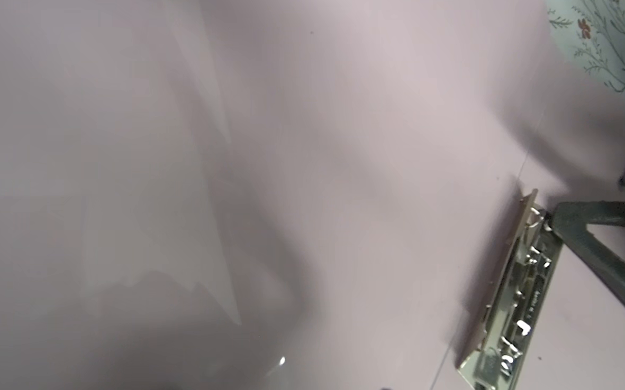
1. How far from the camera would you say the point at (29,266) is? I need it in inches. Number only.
3.6
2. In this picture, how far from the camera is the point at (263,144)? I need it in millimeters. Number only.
129
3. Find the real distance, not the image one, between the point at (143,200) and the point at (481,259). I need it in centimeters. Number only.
15.1
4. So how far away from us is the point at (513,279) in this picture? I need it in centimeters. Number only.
17.4
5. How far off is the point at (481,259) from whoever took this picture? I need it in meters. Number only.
0.175
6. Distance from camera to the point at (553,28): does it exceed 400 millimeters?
No
